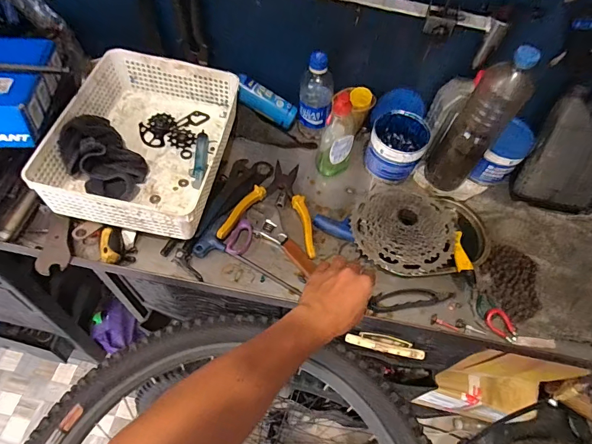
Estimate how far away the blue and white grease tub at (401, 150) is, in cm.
69.9
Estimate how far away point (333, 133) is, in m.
0.65
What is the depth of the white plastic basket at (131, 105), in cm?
65.2
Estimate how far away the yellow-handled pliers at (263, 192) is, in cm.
66.0
